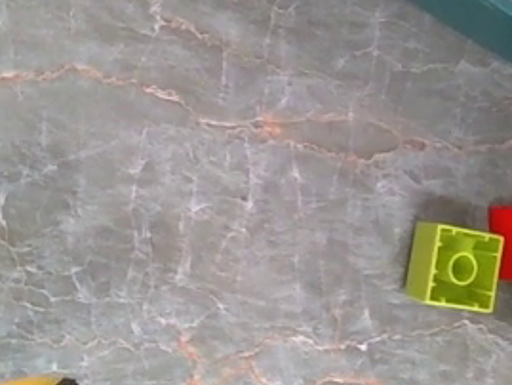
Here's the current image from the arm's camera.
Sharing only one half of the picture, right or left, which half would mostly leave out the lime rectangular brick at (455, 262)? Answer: left
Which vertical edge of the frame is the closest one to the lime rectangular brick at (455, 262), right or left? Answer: right
